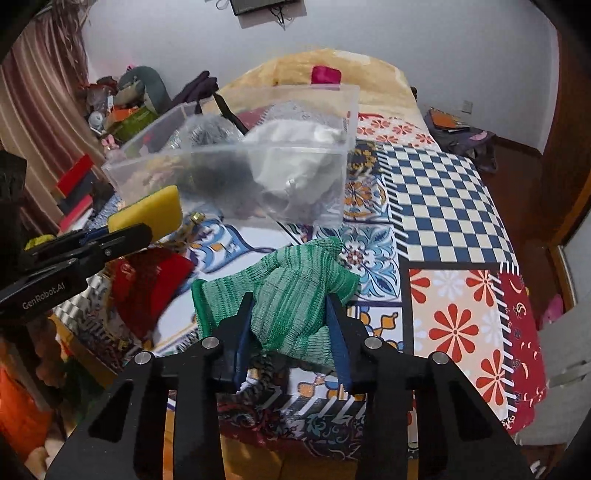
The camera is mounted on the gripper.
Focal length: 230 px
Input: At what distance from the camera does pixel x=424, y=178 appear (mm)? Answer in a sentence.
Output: Seen from the camera, pixel x=424, y=178 lies at a depth of 200 mm.
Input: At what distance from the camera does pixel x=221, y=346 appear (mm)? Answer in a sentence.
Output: Seen from the camera, pixel x=221, y=346 lies at a depth of 73 mm.
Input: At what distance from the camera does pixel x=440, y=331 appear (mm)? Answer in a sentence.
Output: Seen from the camera, pixel x=440, y=331 lies at a depth of 114 mm.
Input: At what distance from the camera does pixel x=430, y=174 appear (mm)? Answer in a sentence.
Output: Seen from the camera, pixel x=430, y=174 lies at a depth of 202 mm.
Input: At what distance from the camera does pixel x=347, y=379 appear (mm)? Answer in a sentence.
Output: Seen from the camera, pixel x=347, y=379 lies at a depth of 64 mm.
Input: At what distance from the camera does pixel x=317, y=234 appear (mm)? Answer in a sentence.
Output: Seen from the camera, pixel x=317, y=234 lies at a depth of 173 mm.
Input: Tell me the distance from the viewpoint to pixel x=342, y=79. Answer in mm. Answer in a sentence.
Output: The estimated depth of pixel x=342, y=79 from the camera is 514 mm.
